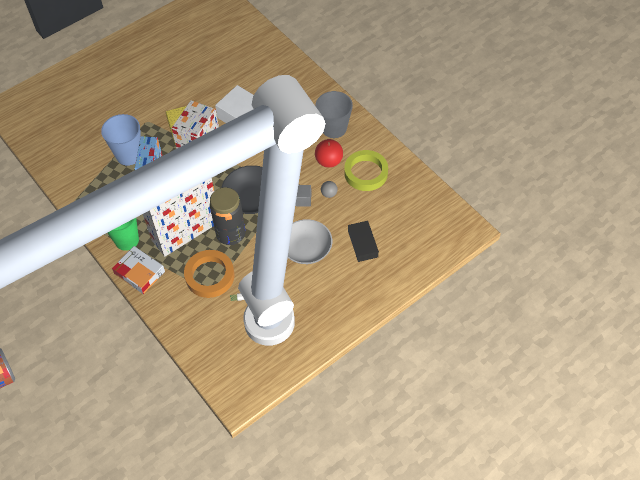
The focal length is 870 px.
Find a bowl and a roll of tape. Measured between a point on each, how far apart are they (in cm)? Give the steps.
Bowl: pixel (309, 241), depth ≈ 200.4 cm
Roll of tape: pixel (366, 183), depth ≈ 206.4 cm
Gap across the image ≈ 19.1 cm
Depth gap = 206.4 - 200.4 = 6.0 cm
Total distance = √(gap across the image² + depth gap²) = √(19.1² + 6.0²) = 20.0 cm
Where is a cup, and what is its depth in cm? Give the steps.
Position in the image: (334, 110)
Opposite edges: (330, 91), (342, 135)
Size in pixels = √((342 - 330)² + (135 - 91)²) = 46 px
Physical size ≈ 11.2 cm
Depth = focal length × physical size / size in pixels = 870 × 11.2 / 46 = 211.8 cm
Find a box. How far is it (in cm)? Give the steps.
Position in the image: (138, 269)
Opposite edges: (129, 283), (148, 256)
Size in pixels = √((148 - 129)² + (283 - 256)²) = 33 px
Physical size ≈ 7.5 cm
Depth = focal length × physical size / size in pixels = 870 × 7.5 / 33 = 197.7 cm
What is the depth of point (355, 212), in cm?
204.9
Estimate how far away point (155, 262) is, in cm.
195.3
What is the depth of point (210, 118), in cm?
200.1
